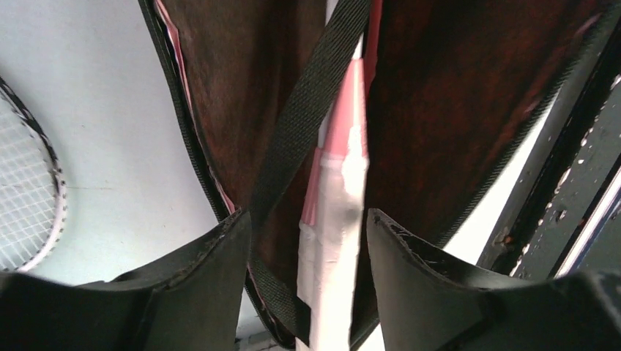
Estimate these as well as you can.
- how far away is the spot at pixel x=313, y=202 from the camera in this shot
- Approximately 16.6 centimetres.
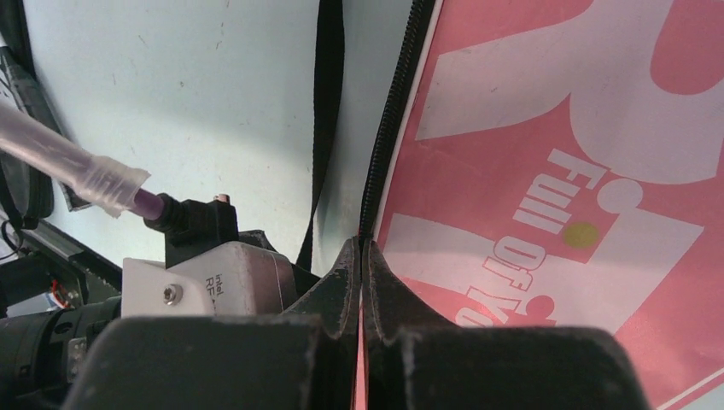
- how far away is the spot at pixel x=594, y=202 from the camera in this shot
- Approximately 17.5 centimetres.
